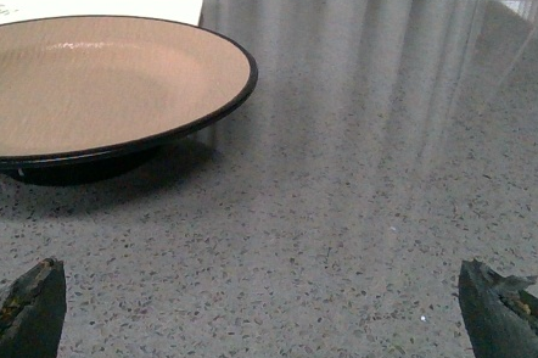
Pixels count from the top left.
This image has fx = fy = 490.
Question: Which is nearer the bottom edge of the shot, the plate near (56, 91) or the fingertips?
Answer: The fingertips.

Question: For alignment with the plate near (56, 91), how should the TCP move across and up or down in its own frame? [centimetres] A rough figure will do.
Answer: Left 11cm / down 5cm.

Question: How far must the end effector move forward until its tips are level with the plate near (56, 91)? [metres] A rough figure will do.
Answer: 0.23m.

